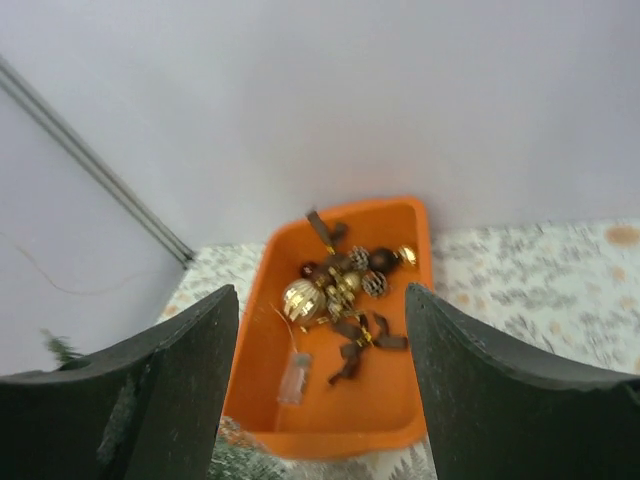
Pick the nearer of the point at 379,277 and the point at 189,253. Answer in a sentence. Out of the point at 379,277 and the point at 189,253, closest to the camera is the point at 379,277.
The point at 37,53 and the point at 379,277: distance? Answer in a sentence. The 3D distance between the point at 37,53 and the point at 379,277 comes to 67.9 cm.
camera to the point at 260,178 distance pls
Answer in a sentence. The estimated depth of the point at 260,178 from the camera is 72.1 cm.
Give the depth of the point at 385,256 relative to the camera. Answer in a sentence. Seen from the camera, the point at 385,256 lies at a depth of 64.3 cm.
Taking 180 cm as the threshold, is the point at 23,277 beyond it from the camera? no
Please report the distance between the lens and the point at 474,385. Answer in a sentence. The distance from the camera to the point at 474,385 is 8.1 cm.
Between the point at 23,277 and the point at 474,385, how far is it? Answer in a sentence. Going straight from the point at 474,385 to the point at 23,277 covers 86.7 cm.
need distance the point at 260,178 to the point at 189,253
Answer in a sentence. The vector from the point at 260,178 to the point at 189,253 has a length of 40.2 cm.
